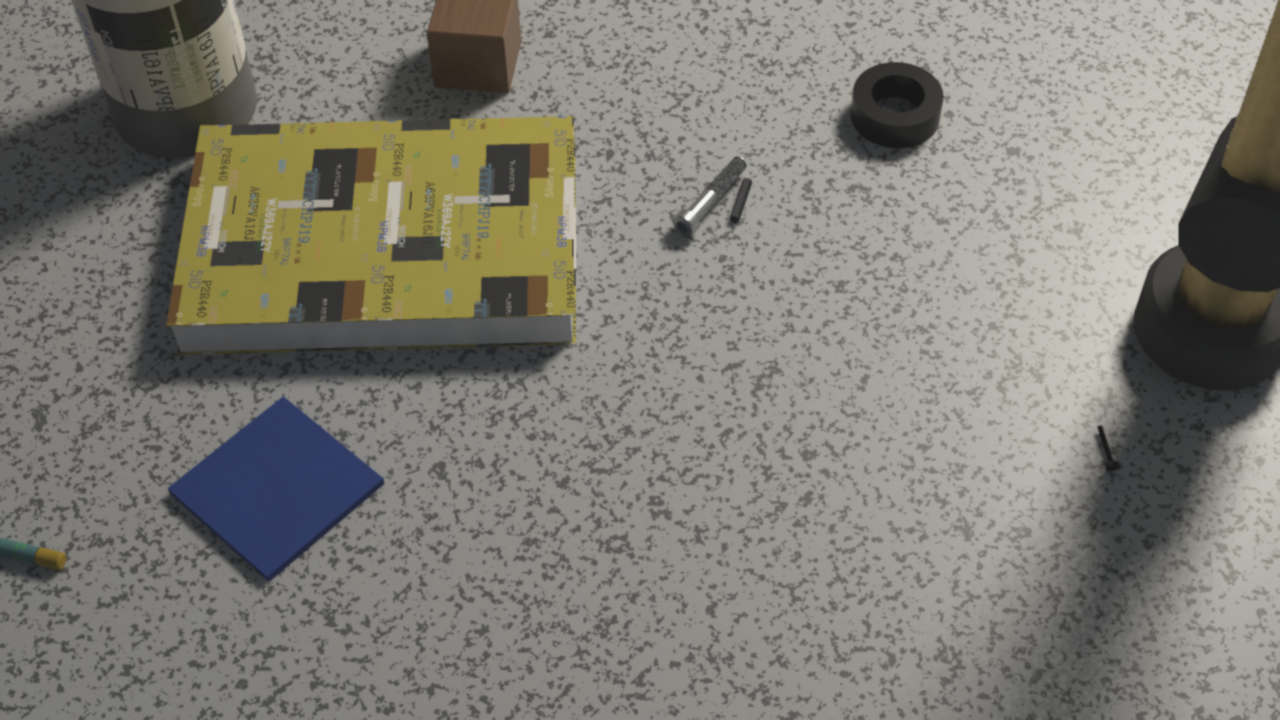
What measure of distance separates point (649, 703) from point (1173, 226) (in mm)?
426

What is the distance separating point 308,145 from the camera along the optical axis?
1.053m

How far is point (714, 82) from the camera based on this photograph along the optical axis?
1.118 m

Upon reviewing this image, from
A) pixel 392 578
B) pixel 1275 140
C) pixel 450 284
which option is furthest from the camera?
pixel 450 284

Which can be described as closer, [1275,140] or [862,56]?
[1275,140]

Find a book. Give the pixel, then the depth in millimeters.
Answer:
(378, 236), 1010 millimeters

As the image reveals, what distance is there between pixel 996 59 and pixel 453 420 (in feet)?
1.384

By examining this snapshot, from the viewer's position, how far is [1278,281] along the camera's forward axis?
0.895 meters

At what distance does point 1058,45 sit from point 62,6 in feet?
2.090

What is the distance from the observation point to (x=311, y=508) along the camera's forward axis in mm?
927

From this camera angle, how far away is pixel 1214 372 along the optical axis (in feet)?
3.138

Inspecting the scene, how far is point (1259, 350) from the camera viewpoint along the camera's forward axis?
0.946 m

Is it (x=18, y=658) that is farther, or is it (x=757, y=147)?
(x=757, y=147)

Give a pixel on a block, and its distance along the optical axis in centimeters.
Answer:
(474, 44), 108.4 centimeters

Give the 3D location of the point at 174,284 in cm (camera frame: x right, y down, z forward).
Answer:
(-25.5, -4.1, 99.1)

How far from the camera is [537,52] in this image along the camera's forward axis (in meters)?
1.136

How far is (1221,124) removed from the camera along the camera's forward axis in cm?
109.2

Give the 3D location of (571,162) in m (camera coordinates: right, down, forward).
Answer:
(-0.040, -0.114, 1.043)

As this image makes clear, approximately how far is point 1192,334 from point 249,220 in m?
0.519
